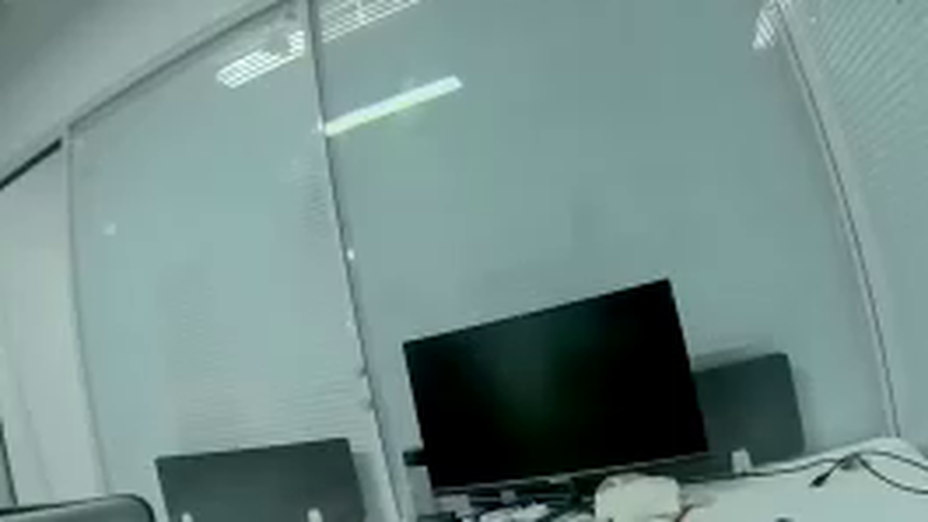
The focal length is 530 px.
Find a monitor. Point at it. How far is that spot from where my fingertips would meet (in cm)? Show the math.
Where the fingertips would meet: pixel (464, 511), depth ≈ 10.7 cm
Monitor: pixel (551, 390), depth ≈ 108.6 cm
Ahead = object depth − fingertip depth = 108.6 − 10.7 = 97.9 cm
Right of the fingertips ≈ 12.2 cm
Down from the fingertips ≈ 21.6 cm
Straight-line distance = √(ahead² + right² + down²) = √(97.9² + 12.2² + 21.6²) = 101.0 cm
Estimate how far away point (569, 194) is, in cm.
129.4
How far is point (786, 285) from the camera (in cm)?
113.4
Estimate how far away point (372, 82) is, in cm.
148.4
